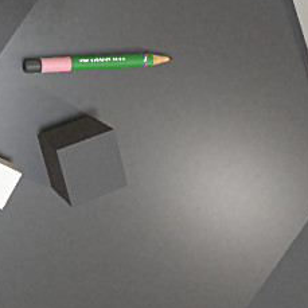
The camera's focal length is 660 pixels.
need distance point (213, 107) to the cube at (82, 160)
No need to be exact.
4 inches
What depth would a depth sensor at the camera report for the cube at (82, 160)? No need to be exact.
15 inches
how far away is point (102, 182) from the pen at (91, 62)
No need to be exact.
3 inches
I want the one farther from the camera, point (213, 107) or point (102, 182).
Point (213, 107)
